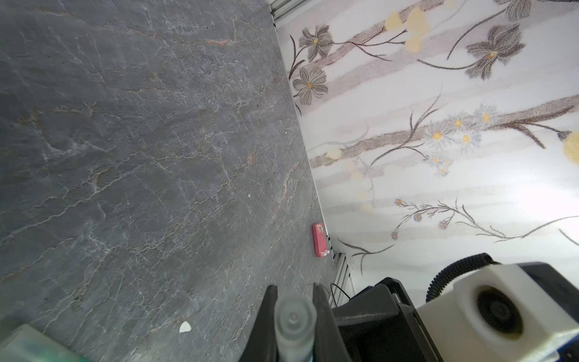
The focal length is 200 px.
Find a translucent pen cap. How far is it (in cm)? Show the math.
Pixel: (294, 316)
Edge pixels: (274, 327), (315, 327)
Apparent size = 315 - 274 = 41 px
Actual size: about 1.4 cm
Depth = focal length * actual size / apparent size = 200 * 1.4 / 41 = 6.8 cm
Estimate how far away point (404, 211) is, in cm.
58.2
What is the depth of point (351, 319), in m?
0.130
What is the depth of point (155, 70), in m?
0.213
